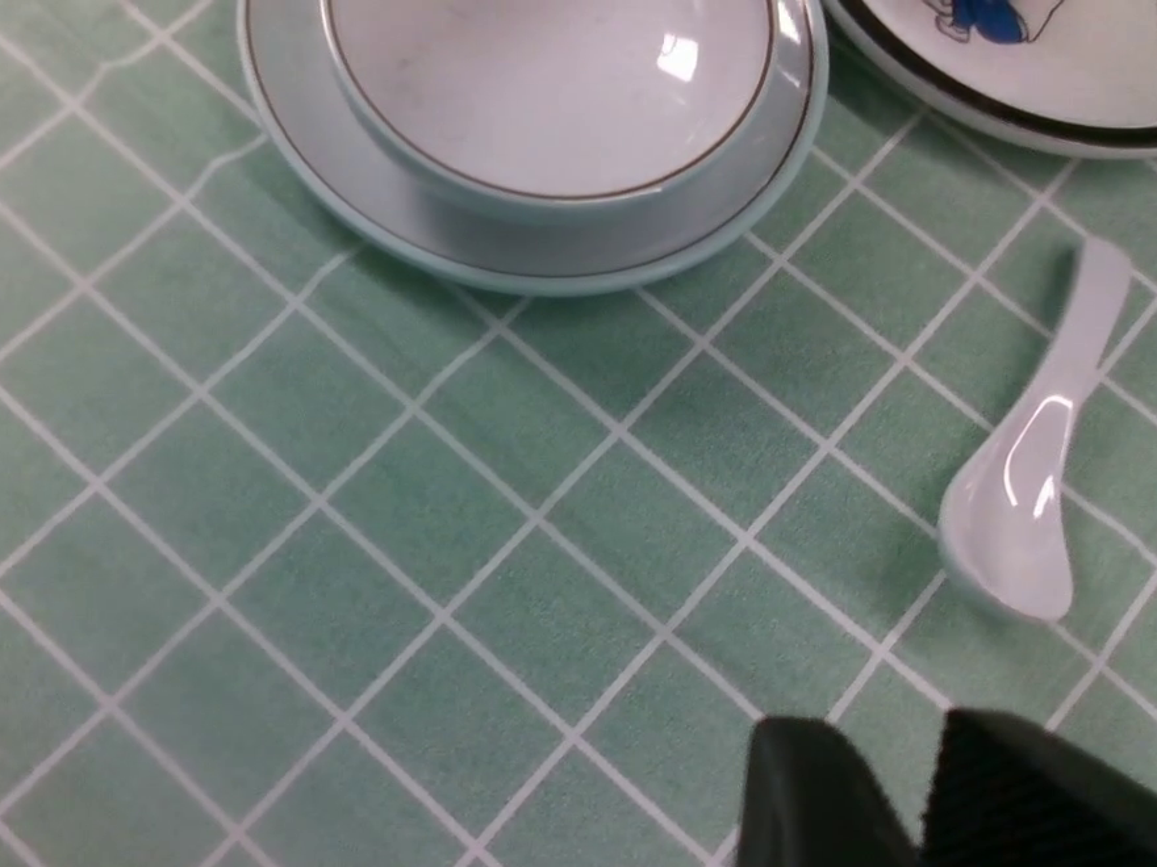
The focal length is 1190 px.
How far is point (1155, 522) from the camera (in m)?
0.358
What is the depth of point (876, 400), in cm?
36.3
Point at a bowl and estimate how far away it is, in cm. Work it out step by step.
Position in the image: (558, 107)
Opposite edges: (354, 111), (752, 111)
Apparent size = 752 − 354 = 398 px
Physical size ≈ 11.2 cm
Depth = focal length × physical size / apparent size = 1190 × 11.2 / 398 = 33.5 cm
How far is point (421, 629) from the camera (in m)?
0.328
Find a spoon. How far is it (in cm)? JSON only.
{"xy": [1002, 520], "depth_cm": 34.1}
